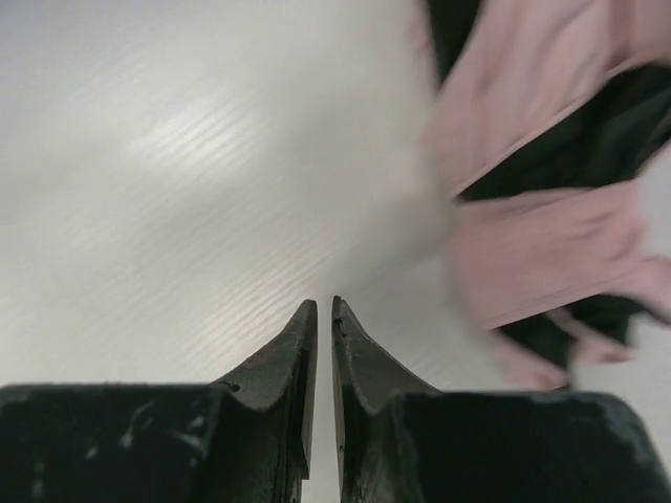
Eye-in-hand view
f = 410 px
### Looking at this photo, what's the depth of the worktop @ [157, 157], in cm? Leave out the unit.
18.4

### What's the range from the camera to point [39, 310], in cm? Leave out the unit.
17.8

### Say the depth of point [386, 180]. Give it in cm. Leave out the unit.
18.3

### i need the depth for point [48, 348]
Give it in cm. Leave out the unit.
17.7

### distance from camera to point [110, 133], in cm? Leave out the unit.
18.5

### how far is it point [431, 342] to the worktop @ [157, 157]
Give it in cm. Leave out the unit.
14.6

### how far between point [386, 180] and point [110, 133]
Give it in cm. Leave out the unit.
12.6

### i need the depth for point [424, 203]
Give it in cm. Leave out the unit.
18.2

